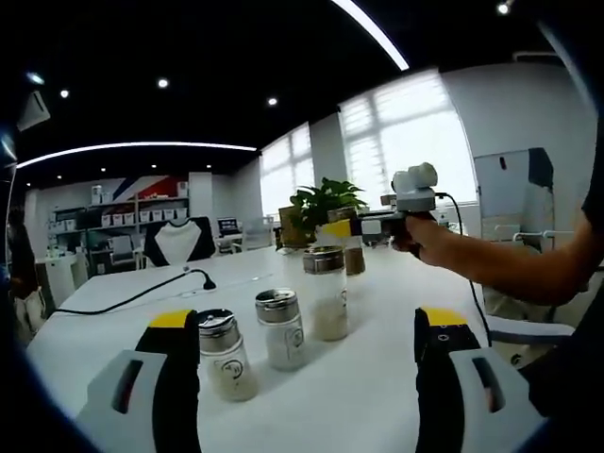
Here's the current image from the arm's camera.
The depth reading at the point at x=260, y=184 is 174.8 inches.
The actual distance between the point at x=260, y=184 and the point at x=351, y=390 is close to 180.7 inches.
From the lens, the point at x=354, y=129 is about 101.8 inches away.
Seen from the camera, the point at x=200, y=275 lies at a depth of 25.5 inches.
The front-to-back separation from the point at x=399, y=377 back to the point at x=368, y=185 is 94.4 inches.
